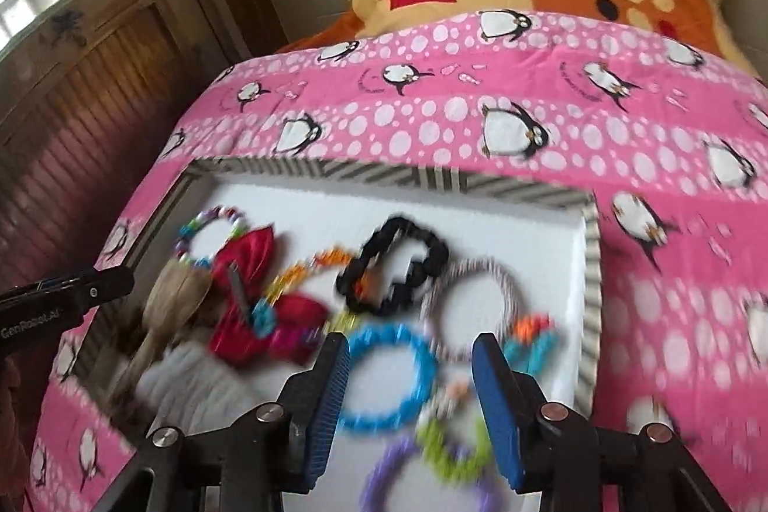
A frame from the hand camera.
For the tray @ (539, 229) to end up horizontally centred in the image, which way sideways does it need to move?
Left.
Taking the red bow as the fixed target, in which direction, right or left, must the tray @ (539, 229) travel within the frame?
Left.
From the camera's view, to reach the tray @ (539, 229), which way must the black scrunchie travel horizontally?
Right.
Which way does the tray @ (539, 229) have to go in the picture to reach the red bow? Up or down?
Down.
